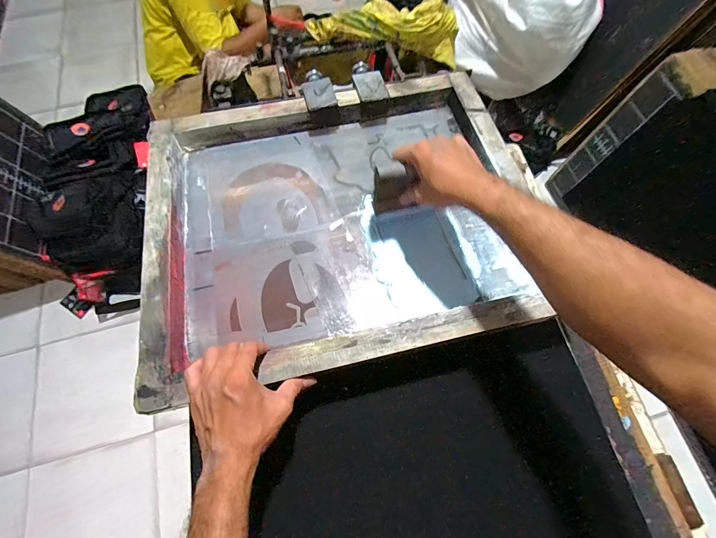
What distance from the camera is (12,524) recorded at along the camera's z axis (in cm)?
98.5

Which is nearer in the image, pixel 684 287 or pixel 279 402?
pixel 684 287

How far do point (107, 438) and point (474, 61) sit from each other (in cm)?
179.3

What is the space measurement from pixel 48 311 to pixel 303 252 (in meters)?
1.238

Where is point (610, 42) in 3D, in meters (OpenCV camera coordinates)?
(0.852, -0.765, 1.135)

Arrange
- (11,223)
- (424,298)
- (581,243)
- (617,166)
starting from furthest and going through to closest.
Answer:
(617,166) > (11,223) > (424,298) > (581,243)

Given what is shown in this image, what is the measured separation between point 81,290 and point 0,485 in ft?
1.998

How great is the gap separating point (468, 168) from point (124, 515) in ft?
4.509

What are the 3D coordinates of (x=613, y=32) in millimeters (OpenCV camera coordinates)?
(848, -786, 1120)

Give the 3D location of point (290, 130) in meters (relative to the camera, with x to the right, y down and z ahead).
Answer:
(-0.120, -0.245, 0.598)

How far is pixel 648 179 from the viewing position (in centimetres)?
108.0

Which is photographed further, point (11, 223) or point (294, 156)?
point (11, 223)

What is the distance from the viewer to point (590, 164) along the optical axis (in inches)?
48.41

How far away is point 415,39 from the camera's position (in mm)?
651

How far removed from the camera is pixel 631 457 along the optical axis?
1.454ft

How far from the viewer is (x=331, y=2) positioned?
5.847 ft

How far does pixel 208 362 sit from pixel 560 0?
125.6 centimetres

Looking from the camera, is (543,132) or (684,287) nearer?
(684,287)

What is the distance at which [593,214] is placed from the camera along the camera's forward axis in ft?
4.270

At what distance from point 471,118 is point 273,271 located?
0.421 meters

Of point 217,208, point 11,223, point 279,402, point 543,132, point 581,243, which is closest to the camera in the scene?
point 581,243

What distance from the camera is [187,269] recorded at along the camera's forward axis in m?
0.492

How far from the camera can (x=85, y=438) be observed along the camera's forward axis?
1.114 m
